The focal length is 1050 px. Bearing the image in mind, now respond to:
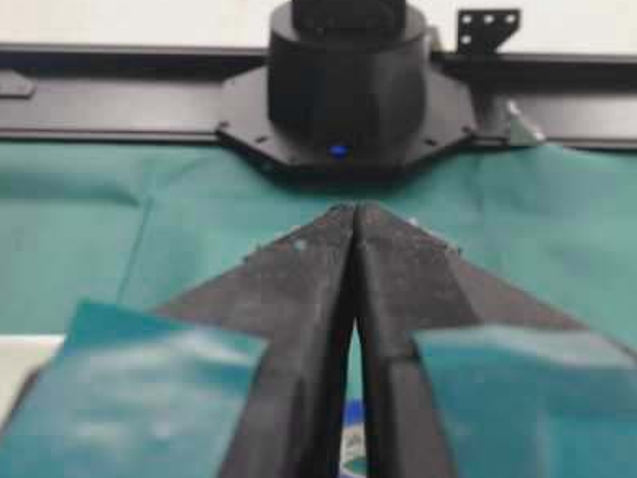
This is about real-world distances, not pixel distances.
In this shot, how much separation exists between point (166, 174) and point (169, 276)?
0.128 meters

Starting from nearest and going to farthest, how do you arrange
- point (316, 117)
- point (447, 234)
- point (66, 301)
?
point (66, 301) < point (447, 234) < point (316, 117)

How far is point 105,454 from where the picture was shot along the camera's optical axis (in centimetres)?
7.6

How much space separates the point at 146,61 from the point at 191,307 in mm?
835

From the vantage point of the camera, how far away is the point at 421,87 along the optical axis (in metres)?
0.800

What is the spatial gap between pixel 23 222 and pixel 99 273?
0.085 meters

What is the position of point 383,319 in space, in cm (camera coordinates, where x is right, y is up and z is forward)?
(0.7, -0.9, 11.7)

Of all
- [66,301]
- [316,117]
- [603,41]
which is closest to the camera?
[66,301]

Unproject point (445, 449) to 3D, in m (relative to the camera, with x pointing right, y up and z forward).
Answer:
(0.011, -0.018, 0.088)

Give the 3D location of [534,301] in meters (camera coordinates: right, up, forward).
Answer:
(0.024, -0.007, 0.116)

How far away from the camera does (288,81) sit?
2.564ft

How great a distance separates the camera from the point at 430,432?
0.090 m

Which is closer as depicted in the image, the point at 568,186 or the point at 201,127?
the point at 568,186

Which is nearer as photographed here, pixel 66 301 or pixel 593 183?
pixel 66 301

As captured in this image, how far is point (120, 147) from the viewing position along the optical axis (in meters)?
0.792

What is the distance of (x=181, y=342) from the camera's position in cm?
8.8

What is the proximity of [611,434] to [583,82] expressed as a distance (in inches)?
34.02

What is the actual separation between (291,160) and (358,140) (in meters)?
0.056

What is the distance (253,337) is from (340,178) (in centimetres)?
65.6

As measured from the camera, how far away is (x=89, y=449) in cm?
7.7

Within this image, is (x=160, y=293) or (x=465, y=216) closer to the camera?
(x=160, y=293)

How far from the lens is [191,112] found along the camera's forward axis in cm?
85.4

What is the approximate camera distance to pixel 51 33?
275.6 centimetres
